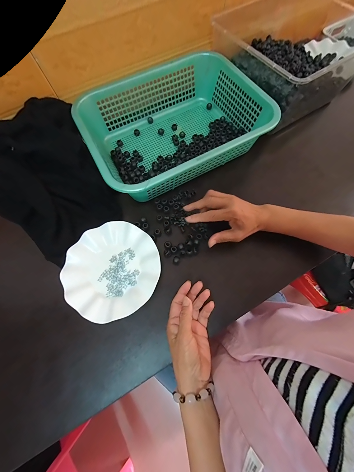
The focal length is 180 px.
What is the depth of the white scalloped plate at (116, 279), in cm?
36.6
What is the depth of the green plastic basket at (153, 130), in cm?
43.5
